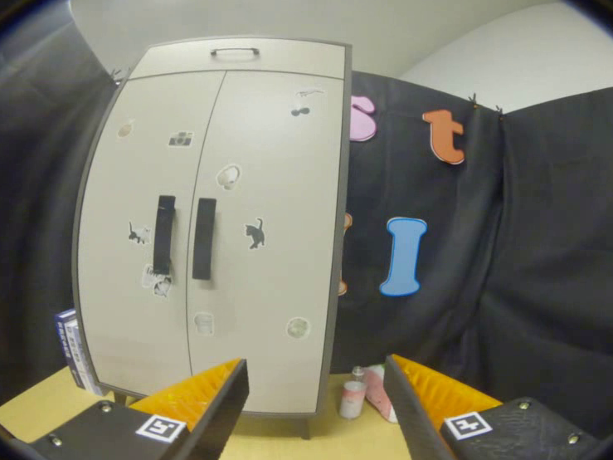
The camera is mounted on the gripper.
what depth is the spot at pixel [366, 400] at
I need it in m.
0.684 meters

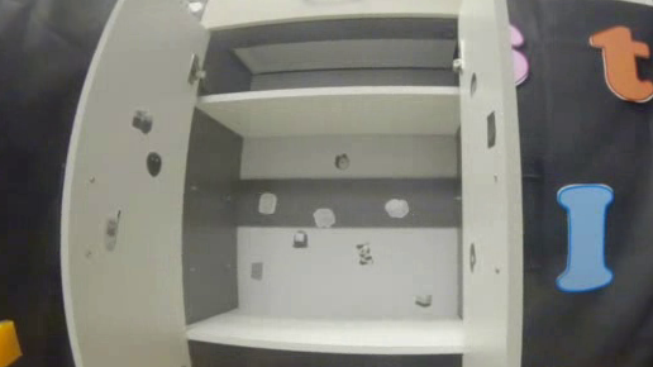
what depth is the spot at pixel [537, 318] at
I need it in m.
0.877 meters

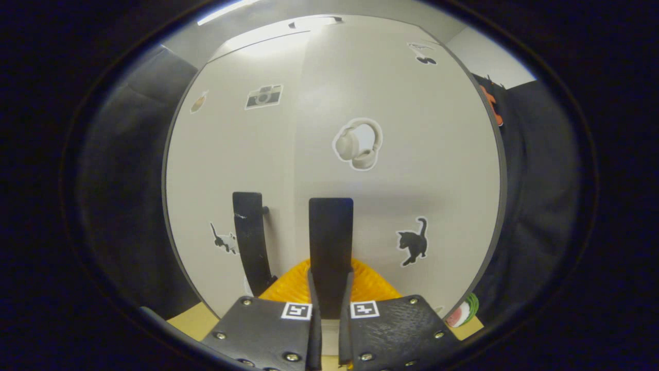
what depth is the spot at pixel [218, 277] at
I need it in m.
0.175 meters

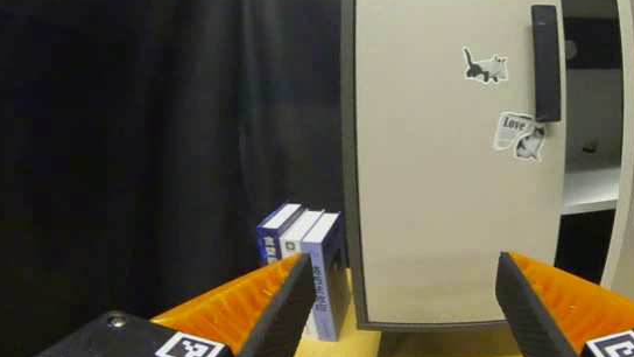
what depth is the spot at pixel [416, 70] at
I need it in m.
0.385 meters

